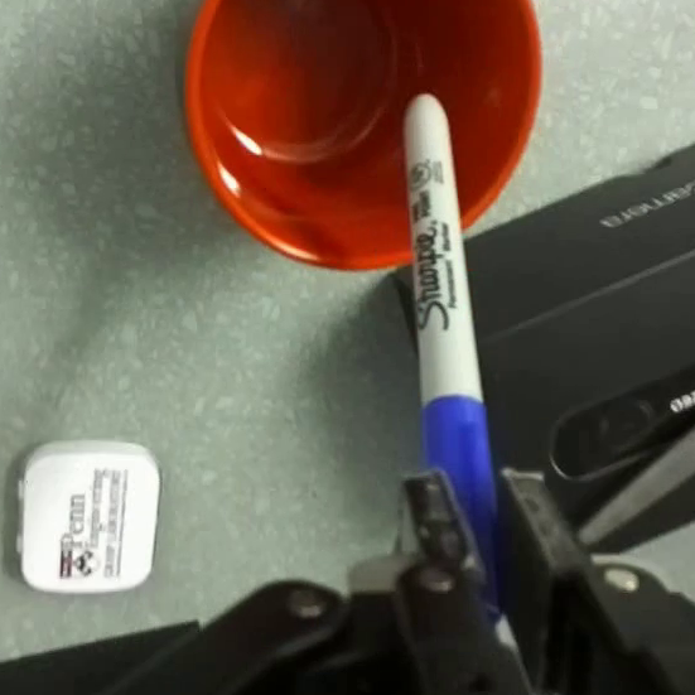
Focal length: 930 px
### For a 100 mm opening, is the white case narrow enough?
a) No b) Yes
b

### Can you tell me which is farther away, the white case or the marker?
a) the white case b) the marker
a

